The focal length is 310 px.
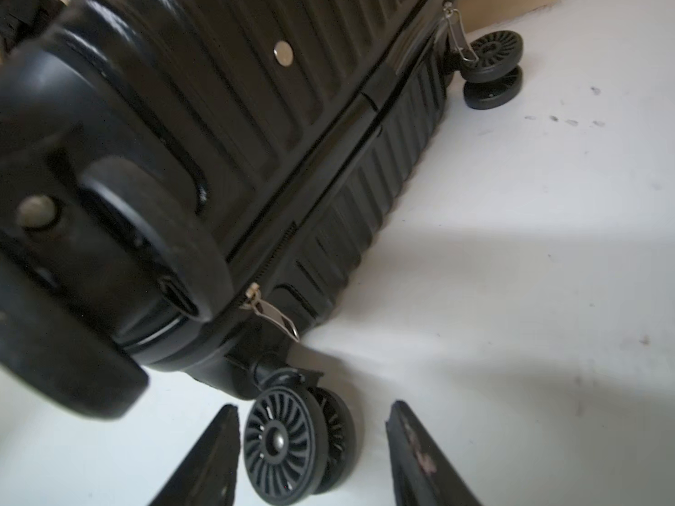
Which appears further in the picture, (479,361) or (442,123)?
(442,123)

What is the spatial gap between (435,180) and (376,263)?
8.8 cm

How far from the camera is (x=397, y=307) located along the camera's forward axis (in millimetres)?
221

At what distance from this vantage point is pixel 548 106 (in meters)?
0.27

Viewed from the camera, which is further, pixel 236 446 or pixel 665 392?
pixel 665 392

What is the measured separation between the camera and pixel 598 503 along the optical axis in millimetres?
137

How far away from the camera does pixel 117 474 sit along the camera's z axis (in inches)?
9.44

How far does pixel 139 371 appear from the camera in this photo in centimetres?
8.0

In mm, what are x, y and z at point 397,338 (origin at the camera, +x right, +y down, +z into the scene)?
(38, 52, 209)

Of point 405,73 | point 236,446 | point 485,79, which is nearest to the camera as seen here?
point 236,446

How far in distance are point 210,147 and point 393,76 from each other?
146 millimetres

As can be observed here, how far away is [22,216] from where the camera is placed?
69 mm

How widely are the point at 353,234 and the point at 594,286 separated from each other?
5.42 inches

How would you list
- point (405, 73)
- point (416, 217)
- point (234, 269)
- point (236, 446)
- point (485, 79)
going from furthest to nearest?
point (485, 79) > point (416, 217) > point (405, 73) > point (234, 269) > point (236, 446)

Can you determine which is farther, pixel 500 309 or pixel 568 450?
pixel 500 309

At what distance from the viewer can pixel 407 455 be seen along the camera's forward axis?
0.07m

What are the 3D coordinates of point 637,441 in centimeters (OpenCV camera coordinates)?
(12.4, 7.3, 14.3)

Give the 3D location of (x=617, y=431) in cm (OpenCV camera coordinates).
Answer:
(11.9, 7.2, 14.7)

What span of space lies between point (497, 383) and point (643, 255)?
0.327 feet

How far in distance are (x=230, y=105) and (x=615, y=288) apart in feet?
0.69

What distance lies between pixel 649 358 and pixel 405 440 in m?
0.15

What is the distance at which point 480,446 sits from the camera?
0.16 m

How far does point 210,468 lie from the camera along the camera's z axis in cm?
6.9
